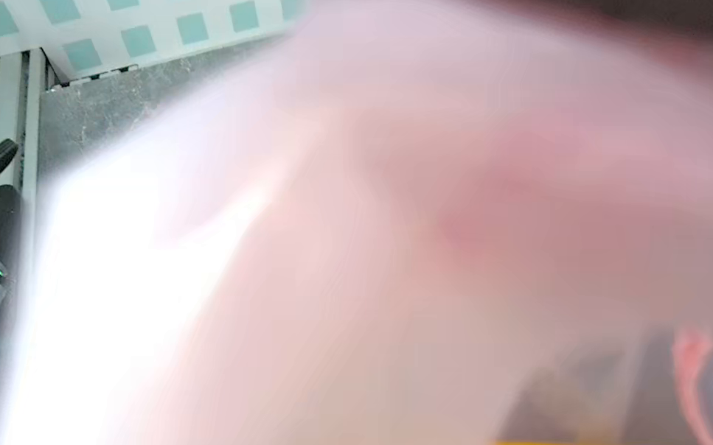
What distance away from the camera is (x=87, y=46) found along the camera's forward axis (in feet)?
1.815

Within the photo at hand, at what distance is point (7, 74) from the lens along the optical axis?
0.508 m

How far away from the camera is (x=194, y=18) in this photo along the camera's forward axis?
58.0 cm

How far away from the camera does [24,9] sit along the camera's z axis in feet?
1.683
